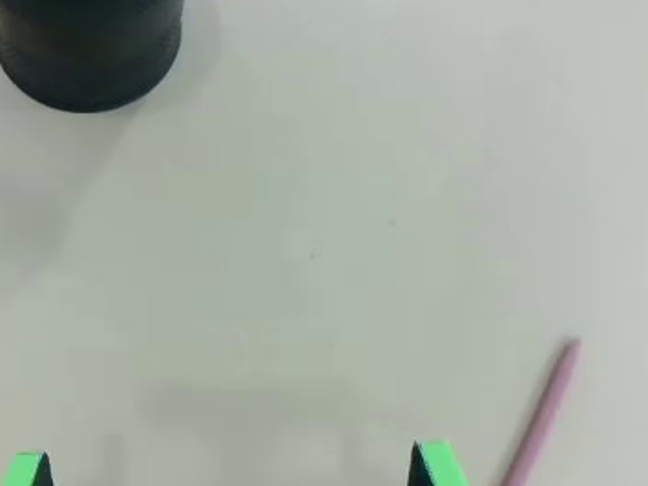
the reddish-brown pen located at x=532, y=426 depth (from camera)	11.7 inches
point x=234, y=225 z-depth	10.8 inches
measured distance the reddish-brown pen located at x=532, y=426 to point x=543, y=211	4.1 inches
